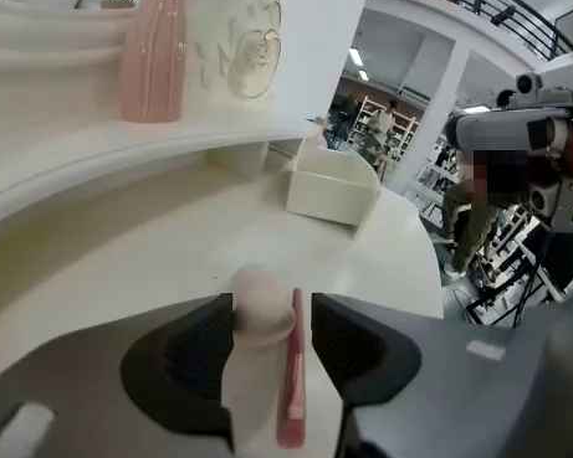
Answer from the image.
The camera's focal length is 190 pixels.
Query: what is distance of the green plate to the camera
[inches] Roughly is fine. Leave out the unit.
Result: No green plate visible.
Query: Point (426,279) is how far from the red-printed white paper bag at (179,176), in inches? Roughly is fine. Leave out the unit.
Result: Not in this picture.
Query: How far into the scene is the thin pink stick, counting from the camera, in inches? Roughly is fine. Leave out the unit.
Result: 4
